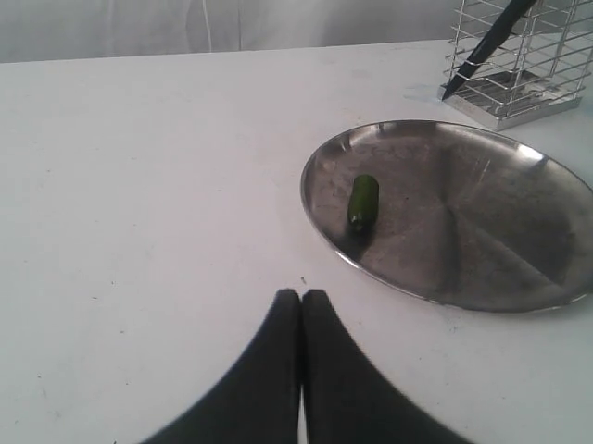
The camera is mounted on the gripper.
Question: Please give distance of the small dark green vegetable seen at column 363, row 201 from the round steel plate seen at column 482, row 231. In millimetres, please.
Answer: ~99 millimetres

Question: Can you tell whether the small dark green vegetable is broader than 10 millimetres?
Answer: yes

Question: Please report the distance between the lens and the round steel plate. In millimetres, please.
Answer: I'd say 370 millimetres.

